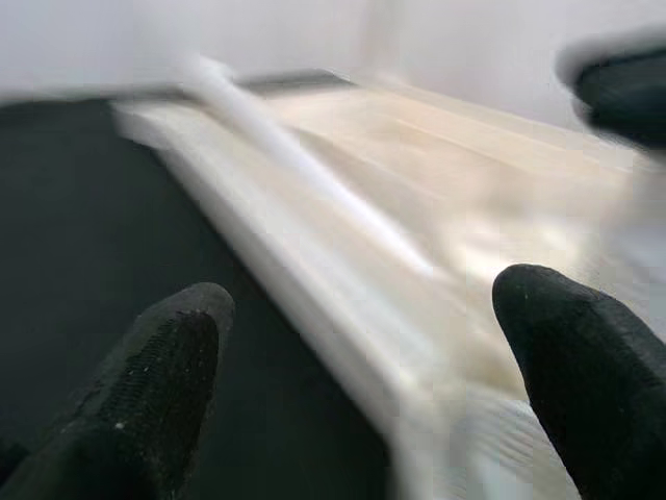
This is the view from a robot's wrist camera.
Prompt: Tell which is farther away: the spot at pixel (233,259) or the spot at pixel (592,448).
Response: The spot at pixel (233,259).

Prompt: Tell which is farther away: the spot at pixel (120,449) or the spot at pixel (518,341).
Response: The spot at pixel (518,341).

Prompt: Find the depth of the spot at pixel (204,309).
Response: ~84 mm.

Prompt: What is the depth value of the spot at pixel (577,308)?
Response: ~74 mm.

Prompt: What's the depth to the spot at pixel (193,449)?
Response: ~74 mm.

